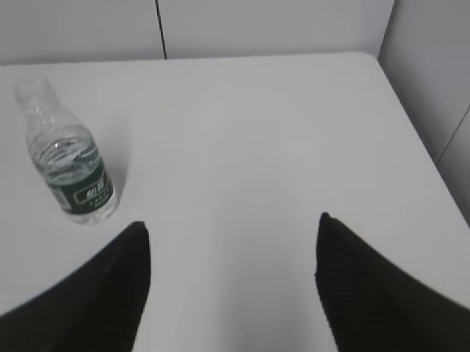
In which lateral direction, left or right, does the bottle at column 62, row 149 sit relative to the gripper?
Pretty sure it's left.
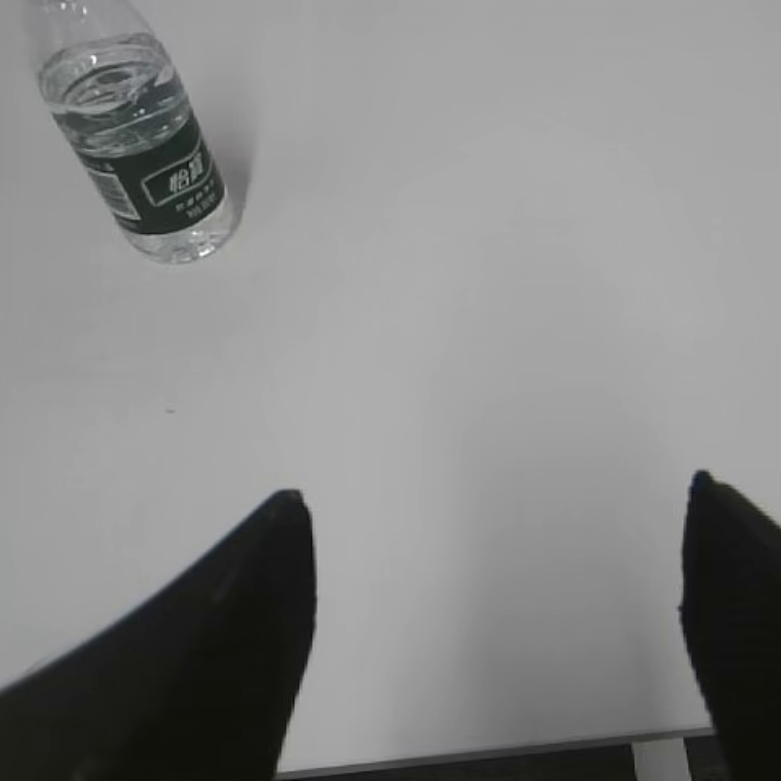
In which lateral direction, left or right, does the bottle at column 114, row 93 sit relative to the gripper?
Pretty sure it's left.
